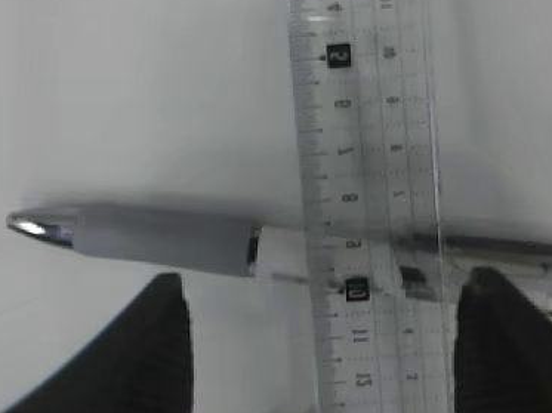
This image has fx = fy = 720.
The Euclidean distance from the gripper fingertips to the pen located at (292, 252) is 1.5 inches.
